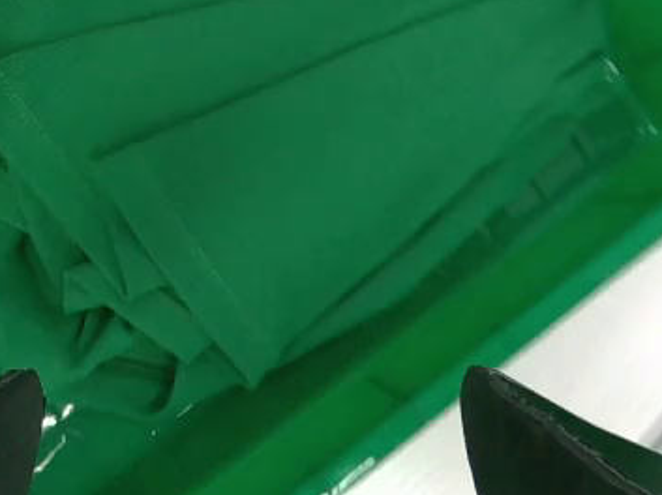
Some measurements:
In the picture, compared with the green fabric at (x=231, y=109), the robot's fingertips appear lower.
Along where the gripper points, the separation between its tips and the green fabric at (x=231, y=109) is 14.1 cm.
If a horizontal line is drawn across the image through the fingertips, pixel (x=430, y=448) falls below it.
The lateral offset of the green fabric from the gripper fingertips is 0.7 cm to the left.
